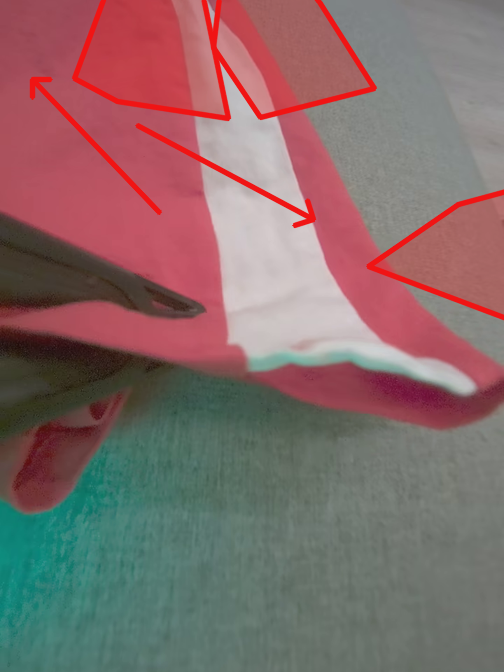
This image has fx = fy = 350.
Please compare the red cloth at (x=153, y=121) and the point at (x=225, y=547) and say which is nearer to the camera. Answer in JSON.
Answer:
{"answer": "point at (x=225, y=547)"}
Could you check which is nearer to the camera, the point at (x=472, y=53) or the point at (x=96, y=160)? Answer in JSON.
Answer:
{"answer": "point at (x=96, y=160)"}
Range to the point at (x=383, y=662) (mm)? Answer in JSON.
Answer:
{"answer_mm": 93}
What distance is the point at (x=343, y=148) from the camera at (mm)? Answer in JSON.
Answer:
{"answer_mm": 173}
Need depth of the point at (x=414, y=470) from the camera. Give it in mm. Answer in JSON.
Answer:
{"answer_mm": 117}
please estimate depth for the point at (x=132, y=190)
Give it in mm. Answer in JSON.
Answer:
{"answer_mm": 119}
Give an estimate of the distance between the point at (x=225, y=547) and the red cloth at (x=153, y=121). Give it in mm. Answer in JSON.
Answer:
{"answer_mm": 151}
